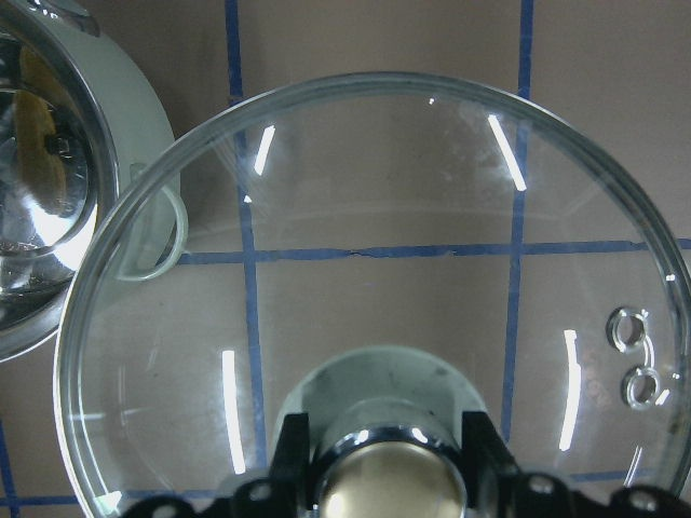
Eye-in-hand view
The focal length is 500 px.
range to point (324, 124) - 41.1 centimetres
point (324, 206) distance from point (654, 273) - 27.7 centimetres
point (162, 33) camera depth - 39.3 centimetres
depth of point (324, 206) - 42.4 centimetres
